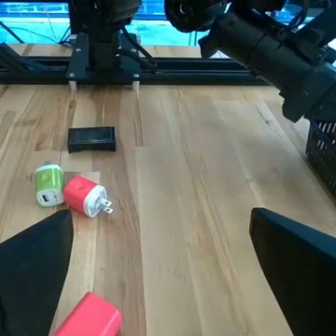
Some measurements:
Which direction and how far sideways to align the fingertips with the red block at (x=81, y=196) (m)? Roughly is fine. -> 0.07m left, roughly.
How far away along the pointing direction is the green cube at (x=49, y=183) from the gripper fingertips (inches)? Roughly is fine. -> 7in forward.
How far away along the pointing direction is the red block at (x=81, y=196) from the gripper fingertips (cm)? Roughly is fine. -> Roughly 18cm.
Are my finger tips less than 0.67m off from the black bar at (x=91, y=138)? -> Yes.
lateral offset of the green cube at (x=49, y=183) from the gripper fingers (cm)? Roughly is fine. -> 10cm left to line up with the green cube at (x=49, y=183).
